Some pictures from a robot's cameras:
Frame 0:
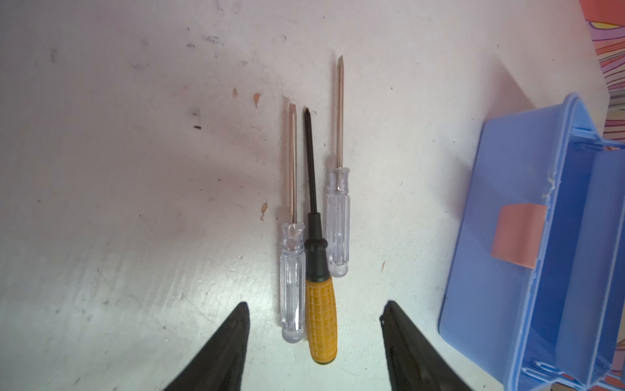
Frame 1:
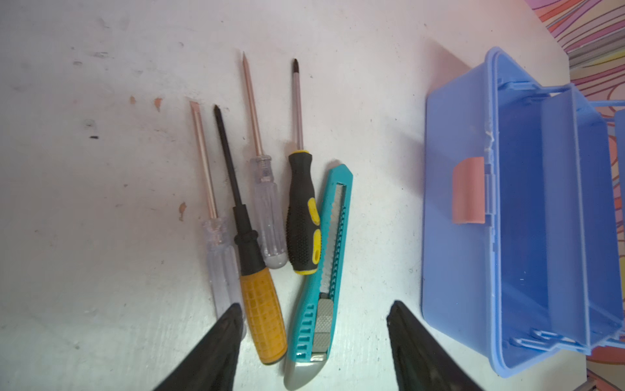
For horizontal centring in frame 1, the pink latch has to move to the left.
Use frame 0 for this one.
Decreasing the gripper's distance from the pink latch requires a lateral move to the right.
